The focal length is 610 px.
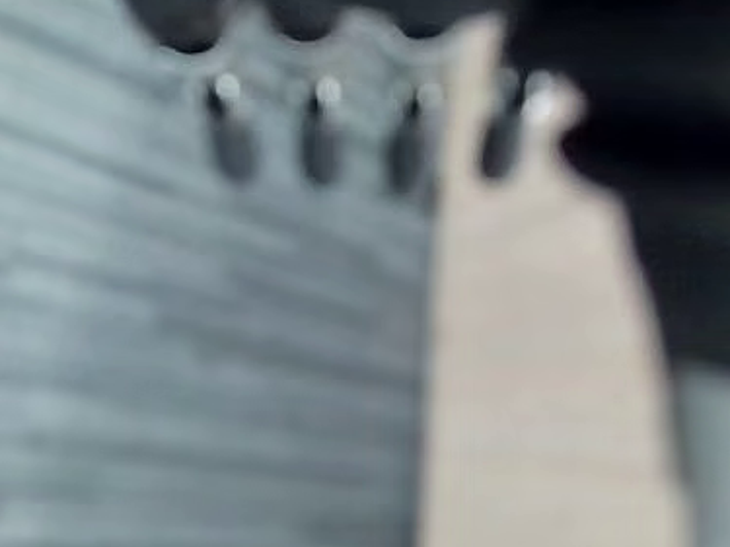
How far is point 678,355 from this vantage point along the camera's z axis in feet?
0.290

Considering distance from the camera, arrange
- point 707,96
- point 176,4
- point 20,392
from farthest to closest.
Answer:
point 20,392 > point 176,4 > point 707,96

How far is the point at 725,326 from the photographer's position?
0.263 feet

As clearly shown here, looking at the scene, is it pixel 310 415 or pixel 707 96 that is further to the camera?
pixel 310 415

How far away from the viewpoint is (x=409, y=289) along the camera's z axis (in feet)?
2.829

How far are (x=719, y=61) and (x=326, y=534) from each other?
72.7cm

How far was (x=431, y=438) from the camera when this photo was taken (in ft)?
2.658

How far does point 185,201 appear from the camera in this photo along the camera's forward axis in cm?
70.1

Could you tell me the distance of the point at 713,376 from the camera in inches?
3.47

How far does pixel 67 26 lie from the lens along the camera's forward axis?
2.254 feet

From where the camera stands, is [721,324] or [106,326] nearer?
[721,324]

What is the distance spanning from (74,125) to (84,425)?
0.304m

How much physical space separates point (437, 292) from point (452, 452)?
23.0 centimetres

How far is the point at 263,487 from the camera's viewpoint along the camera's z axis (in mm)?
668

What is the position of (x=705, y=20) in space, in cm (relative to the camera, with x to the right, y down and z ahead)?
(3.3, -2.4, 6.3)

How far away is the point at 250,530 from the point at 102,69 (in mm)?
517

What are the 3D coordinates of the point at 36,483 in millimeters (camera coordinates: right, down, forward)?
(-310, 197, 555)

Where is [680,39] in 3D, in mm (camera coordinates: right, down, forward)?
(32, -23, 66)

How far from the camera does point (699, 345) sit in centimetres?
8.5

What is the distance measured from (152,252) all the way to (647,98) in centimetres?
64.7

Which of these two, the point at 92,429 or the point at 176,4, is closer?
the point at 176,4

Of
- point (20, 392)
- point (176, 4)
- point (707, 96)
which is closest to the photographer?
point (707, 96)

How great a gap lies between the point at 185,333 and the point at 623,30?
64.0 cm
